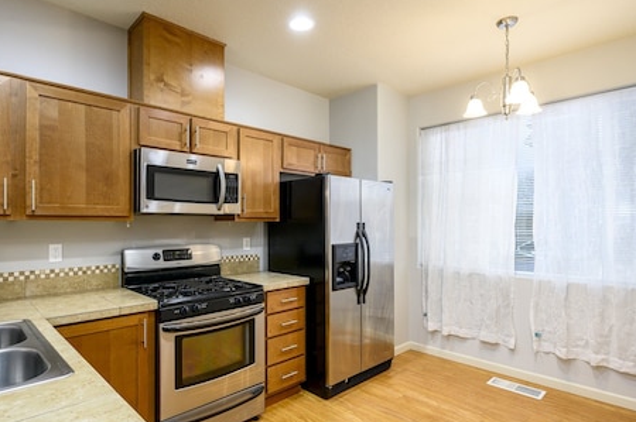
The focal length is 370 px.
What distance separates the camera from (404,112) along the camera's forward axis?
4.24m

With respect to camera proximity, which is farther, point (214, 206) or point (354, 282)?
point (354, 282)

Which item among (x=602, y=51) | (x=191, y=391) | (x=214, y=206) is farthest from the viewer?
(x=602, y=51)

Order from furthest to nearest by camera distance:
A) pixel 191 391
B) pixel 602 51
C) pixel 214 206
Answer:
pixel 602 51 → pixel 214 206 → pixel 191 391

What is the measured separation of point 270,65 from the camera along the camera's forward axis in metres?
3.38

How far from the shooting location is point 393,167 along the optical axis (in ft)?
13.2

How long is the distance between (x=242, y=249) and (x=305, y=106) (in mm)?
1711

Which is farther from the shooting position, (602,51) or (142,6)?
(602,51)

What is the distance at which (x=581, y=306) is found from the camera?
3198 mm

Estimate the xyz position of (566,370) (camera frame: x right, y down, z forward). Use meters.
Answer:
(2.05, 1.34, 3.27)

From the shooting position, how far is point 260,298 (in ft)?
8.57

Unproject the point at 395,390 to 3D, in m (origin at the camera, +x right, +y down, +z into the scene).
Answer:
(0.63, 1.51, 3.16)

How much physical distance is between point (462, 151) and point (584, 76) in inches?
41.6

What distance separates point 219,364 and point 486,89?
11.1ft

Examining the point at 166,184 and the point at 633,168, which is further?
the point at 633,168

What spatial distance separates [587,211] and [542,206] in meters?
0.31

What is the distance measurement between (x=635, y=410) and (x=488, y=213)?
1.79 metres

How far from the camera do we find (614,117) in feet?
10.2

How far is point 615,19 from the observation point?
2790 millimetres

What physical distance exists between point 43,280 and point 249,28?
220cm

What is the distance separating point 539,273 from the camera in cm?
341

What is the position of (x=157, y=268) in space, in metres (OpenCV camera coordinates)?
(-1.19, 0.43, 2.64)

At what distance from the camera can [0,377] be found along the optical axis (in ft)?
4.31
